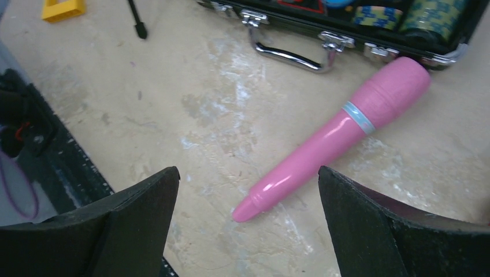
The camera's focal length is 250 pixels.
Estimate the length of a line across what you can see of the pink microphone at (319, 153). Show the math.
Physical span ≈ 22.8 cm
Endpoints: (241, 222), (420, 65)
Apparent span = sqrt((420 - 241)^2 + (222 - 65)^2) = 238 px
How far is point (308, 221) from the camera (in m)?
0.274
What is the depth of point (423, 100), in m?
0.241
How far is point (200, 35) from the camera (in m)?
0.341
